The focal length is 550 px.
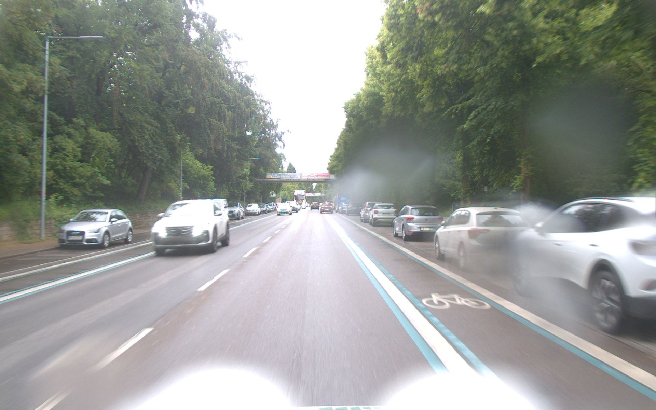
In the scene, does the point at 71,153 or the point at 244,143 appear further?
the point at 244,143

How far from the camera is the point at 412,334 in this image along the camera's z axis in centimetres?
644

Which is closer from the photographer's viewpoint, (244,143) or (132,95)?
(132,95)

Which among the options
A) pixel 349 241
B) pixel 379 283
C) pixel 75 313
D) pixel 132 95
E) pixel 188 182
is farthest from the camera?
pixel 188 182

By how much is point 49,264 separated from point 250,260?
19.9ft

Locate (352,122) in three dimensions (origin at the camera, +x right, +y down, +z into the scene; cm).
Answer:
(163, -643, 4707)

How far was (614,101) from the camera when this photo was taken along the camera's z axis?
2183 centimetres

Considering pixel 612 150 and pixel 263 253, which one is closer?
pixel 263 253

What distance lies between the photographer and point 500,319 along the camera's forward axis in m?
7.34

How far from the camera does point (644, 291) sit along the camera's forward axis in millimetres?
6248

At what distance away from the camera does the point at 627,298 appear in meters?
6.43

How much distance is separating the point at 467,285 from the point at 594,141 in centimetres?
2103

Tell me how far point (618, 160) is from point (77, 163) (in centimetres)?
2934

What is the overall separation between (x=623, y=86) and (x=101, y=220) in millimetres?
20850

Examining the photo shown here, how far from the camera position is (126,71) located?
92.4 ft

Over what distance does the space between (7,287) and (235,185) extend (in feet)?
171

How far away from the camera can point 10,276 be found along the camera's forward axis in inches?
514

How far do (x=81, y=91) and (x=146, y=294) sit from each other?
23.6 meters

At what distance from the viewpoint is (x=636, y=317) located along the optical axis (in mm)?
6461

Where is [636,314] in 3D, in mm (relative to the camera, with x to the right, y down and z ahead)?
(3539, 1261, 6451)

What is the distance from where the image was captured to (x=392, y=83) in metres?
27.0

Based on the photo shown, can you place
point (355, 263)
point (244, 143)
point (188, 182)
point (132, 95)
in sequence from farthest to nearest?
point (244, 143) → point (188, 182) → point (132, 95) → point (355, 263)

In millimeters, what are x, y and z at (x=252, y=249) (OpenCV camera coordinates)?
(-2562, 1447, 17492)
